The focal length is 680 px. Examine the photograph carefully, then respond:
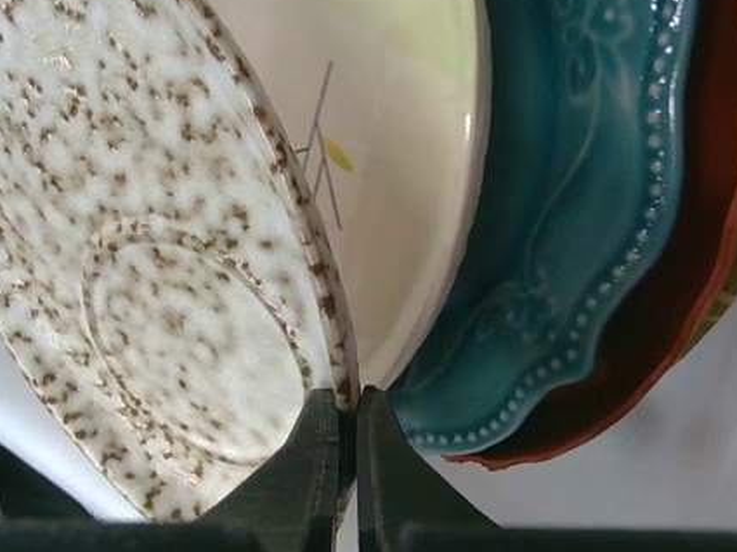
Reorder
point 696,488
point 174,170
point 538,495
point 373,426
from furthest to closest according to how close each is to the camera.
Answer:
point 538,495 > point 696,488 > point 174,170 > point 373,426

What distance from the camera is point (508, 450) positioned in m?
0.171

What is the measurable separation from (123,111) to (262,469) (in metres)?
0.079

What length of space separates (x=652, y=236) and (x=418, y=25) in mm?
67

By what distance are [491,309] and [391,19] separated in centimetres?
7.4

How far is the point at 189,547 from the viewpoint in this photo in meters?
0.032

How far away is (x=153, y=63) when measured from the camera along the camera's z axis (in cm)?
12.5

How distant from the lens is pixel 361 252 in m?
0.179

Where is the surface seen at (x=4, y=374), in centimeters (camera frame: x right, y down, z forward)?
(-14.5, 3.9, 26.5)

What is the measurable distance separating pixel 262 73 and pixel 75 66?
67mm

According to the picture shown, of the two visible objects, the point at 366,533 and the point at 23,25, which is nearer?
the point at 366,533

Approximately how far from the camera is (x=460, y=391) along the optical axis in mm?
180

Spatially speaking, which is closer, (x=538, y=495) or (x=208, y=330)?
(x=208, y=330)

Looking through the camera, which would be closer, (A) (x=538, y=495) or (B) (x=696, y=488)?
(B) (x=696, y=488)

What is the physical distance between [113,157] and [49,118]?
17mm

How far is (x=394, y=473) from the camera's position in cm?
9.3

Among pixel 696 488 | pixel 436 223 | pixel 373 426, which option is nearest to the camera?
pixel 373 426

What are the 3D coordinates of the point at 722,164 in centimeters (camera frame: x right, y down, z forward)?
(6.5, -2.0, 12.7)

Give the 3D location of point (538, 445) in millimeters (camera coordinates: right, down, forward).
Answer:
(41, 41, 164)

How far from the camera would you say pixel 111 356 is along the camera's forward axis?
6.76 inches

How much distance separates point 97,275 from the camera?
160mm

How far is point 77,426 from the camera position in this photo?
0.183 meters

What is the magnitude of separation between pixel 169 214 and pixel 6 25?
4.9 cm
